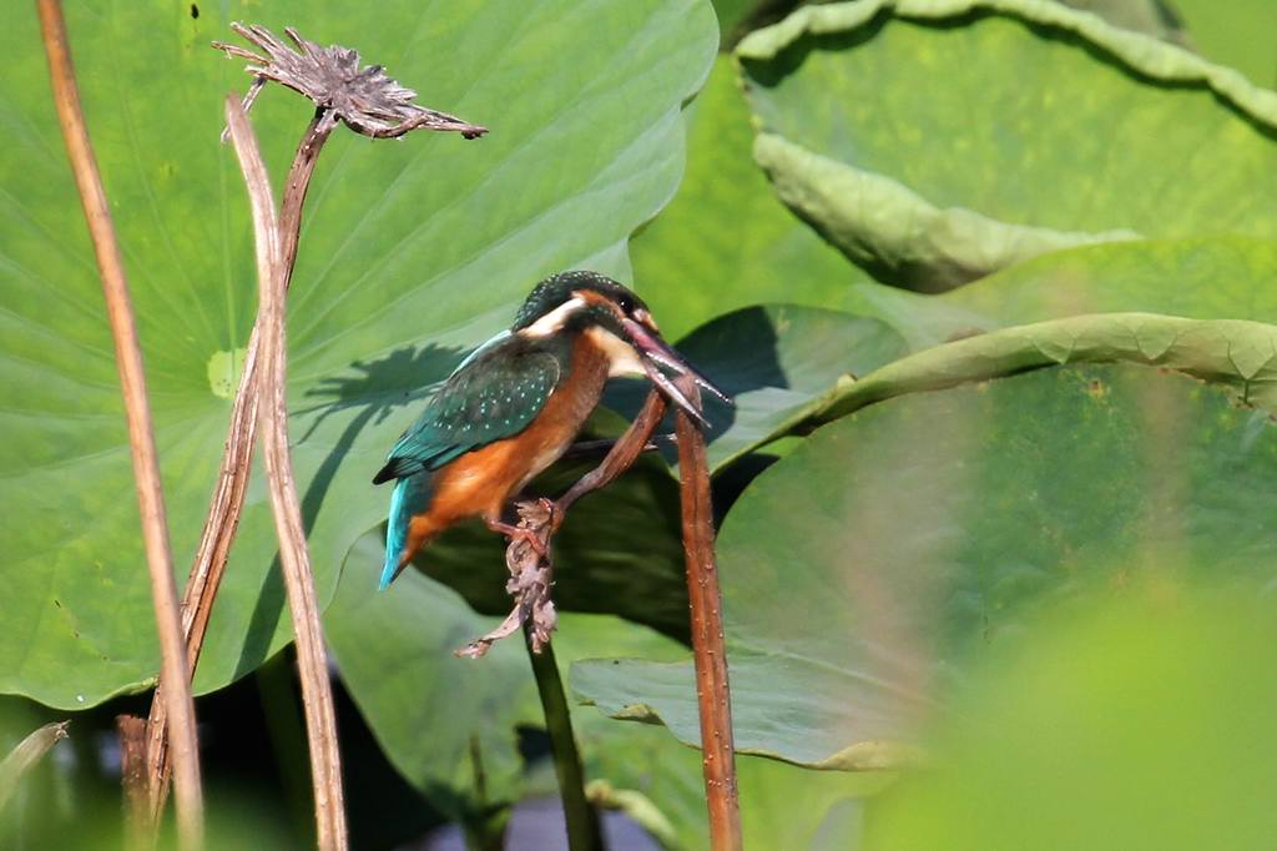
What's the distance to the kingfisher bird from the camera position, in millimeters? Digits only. 853
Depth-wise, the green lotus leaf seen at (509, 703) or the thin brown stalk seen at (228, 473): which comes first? thin brown stalk
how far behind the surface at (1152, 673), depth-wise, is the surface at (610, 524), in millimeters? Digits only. 414
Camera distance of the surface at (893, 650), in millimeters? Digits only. 790
